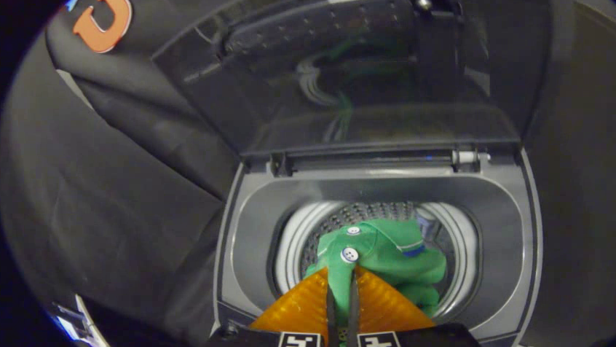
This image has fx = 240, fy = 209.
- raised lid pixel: (x=353, y=63)
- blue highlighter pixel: can't see any blue highlighter
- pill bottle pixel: pill bottle not visible
